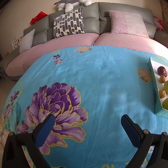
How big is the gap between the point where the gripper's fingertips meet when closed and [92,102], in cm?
4.3

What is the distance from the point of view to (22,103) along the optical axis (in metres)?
0.195

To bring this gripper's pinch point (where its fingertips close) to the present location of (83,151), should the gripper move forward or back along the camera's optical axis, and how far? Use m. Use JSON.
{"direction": "back", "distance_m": 0.028}

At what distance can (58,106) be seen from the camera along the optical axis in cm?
17.2

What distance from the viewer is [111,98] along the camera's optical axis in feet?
0.542

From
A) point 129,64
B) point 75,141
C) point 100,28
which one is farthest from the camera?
point 100,28

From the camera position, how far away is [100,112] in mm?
148

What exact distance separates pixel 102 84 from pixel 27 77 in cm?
31.8

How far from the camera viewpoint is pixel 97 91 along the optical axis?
0.186 m

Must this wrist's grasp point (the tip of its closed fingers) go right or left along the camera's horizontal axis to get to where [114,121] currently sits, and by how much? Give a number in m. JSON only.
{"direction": "right", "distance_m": 0.052}

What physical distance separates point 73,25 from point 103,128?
0.929m

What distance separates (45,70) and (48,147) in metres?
0.277

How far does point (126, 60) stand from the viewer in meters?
0.263

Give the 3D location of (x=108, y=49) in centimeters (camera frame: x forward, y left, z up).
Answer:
(33.7, -11.4, 16.3)

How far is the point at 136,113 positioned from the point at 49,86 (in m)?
0.240

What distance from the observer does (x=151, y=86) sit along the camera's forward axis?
166mm

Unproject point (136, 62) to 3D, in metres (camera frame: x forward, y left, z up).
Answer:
(0.249, -0.200, 0.088)

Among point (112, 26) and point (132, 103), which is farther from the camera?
point (112, 26)

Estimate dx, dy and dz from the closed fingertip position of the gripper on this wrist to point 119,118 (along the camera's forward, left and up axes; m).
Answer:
(0.004, -0.063, -0.020)

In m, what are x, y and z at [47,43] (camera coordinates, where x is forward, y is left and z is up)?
(0.703, 0.391, 0.432)

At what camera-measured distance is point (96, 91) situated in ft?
0.608

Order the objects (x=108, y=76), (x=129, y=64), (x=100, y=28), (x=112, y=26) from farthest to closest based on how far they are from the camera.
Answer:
(x=100, y=28)
(x=112, y=26)
(x=129, y=64)
(x=108, y=76)

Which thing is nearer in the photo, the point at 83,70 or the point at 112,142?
the point at 112,142

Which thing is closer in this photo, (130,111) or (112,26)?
(130,111)

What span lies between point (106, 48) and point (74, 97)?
0.979 ft

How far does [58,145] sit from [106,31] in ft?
3.425

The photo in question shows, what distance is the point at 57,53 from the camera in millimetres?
392
